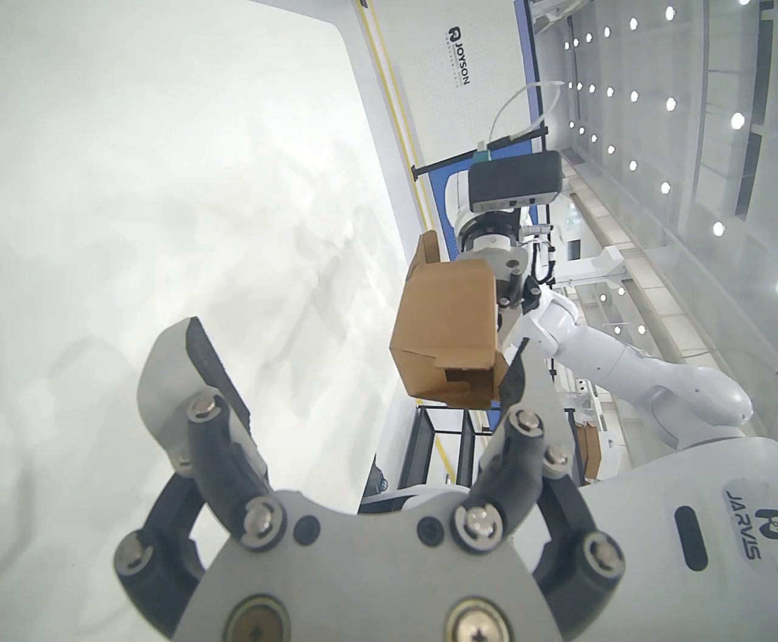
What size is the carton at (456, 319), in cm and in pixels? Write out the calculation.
Physical span ≈ 13.6 cm
Endpoints: (436, 401), (472, 259)
Apparent span = √((472 - 436)² + (401 - 259)²) = 146 px
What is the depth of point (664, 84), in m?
3.540
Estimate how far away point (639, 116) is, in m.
4.181
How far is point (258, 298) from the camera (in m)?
0.282
